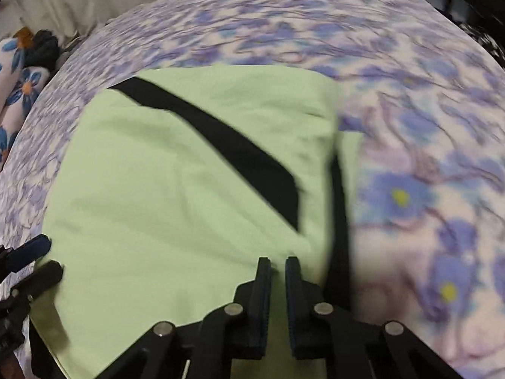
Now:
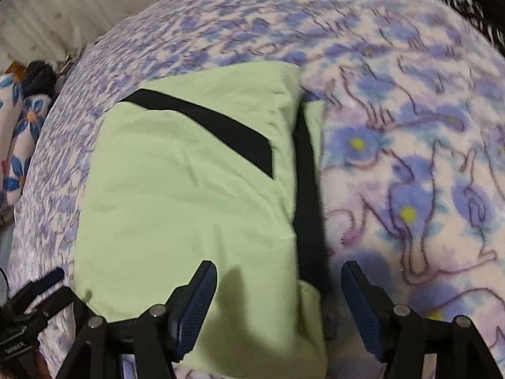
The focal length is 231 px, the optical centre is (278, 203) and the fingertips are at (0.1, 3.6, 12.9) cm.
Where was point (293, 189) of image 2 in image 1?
[326, 255]
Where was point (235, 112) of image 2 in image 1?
[252, 130]
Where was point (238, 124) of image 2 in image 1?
[255, 148]
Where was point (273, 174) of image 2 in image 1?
[299, 228]
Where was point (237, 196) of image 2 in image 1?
[247, 249]
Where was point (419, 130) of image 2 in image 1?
[464, 187]
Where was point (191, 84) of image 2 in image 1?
[195, 81]
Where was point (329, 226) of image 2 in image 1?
[360, 304]
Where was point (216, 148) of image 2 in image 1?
[223, 176]
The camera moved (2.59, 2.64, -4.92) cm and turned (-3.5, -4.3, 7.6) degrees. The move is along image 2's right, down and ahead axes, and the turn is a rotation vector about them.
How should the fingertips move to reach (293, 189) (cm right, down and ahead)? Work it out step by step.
In image 1: (326, 255)
Lens distortion: small
Without the rotation = (326, 255) rotated by (3.5, 4.3, -7.6) degrees = (349, 233)
Parallax in x = 349 - 293 = 56 px
Pixels from centre = 349 - 278 = 71 px
Depth = (focal length * move right - pixels from centre * move ahead) / parallax = (231 * 2.59 - 71 * (-4.92)) / 56 = (598.29 - (-349.32)) / 56 = 947.61 / 56 = 16.9 cm
Right of the camera = (x - centre x) * depth / focal length = (293 - 278) * 16.9 / 231 = 1.1 cm
Down from the camera = (y - centre y) * depth / focal length = (189 - 203) * 16.9 / 231 = -1.0 cm
From the fingertips = (right, down, depth) - fingertips = (1.1, -1.0, 16.9) - (0.1, 3.6, 12.9) = (1.0, -4.6, 4.0) cm
Between the fingers? no
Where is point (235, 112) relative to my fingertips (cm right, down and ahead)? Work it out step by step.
In image 1: (252, 130)
Lens distortion: too large to triangulate
Depth by eye: about 20.3 cm
Right of the camera: about -4.1 cm
Down from the camera: about -8.6 cm
From the fingertips = (right, down, depth) - fingertips = (-4.1, -8.6, 20.3) - (0.1, 3.6, 12.9) = (-4.2, -12.2, 7.4) cm
Between the fingers? no
